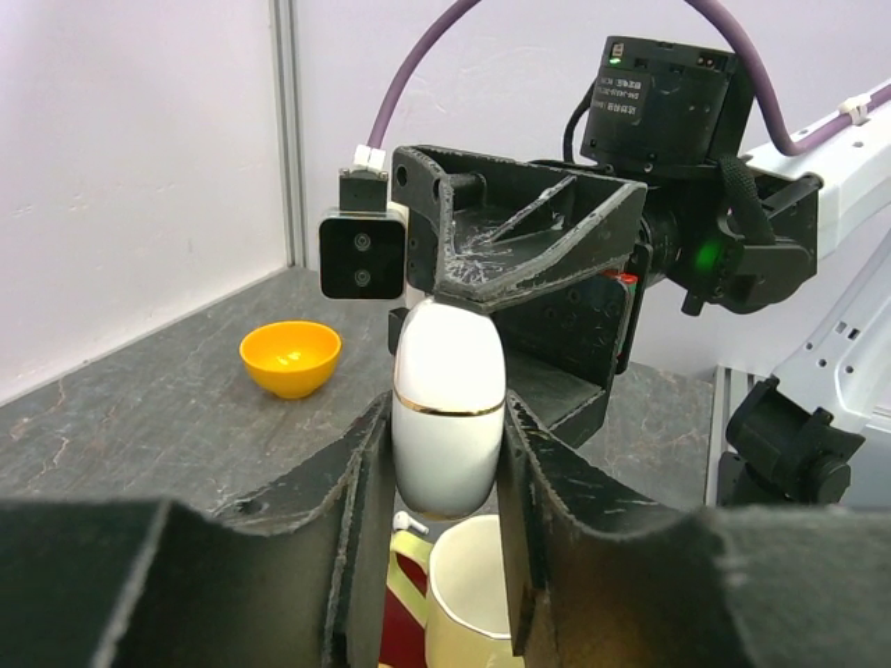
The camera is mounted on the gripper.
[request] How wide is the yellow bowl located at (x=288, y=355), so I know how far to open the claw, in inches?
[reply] 4.2 in
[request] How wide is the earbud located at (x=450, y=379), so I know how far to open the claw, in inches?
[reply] 1.0 in
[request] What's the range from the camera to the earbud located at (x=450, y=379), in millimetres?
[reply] 116 mm
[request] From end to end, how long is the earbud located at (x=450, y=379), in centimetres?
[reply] 4.8 cm
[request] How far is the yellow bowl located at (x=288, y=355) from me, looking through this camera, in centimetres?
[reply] 66.0 cm
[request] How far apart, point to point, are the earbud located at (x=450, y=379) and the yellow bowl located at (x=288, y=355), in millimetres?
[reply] 579 mm
